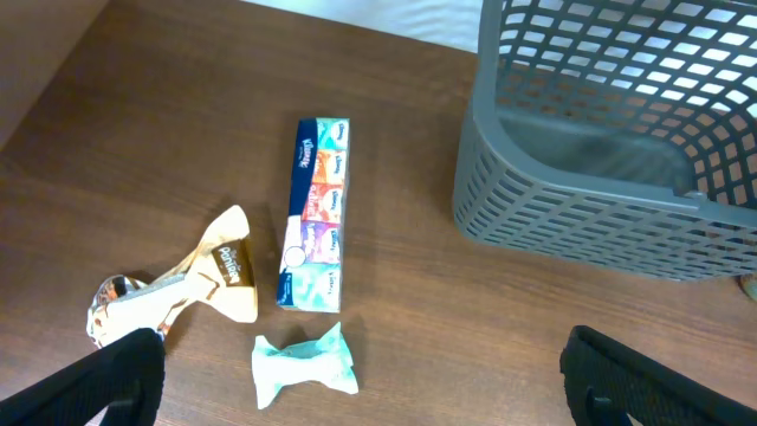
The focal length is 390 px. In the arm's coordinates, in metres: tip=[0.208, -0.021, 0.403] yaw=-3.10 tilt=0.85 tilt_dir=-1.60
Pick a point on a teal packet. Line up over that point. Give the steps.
Teal packet: pixel (316, 360)
Where the gripper would land: (351, 368)
Error right in the image ≈ -0.041 m
Error up in the image ≈ 0.009 m
Image right, in the arm's axes = (cos(yaw), sin(yaw)) = (cos(-3.10), sin(-3.10)) = (-0.999, -0.042)
Image up, in the arm's axes = (-sin(yaw), cos(yaw)) = (0.042, -0.999)
Move = error right * image right + error up * image up = -0.041 * (-0.999, -0.042) + 0.009 * (0.042, -0.999) = (0.041, -0.007) m
Goal = tip + move = (0.208, -0.021) + (0.041, -0.007) = (0.249, -0.028) m
Length of the move = sqrt(0.041^2 + (-0.007)^2) = 0.042 m
Already lined up (within 0.02 m)? 0.042 >= 0.02, so no
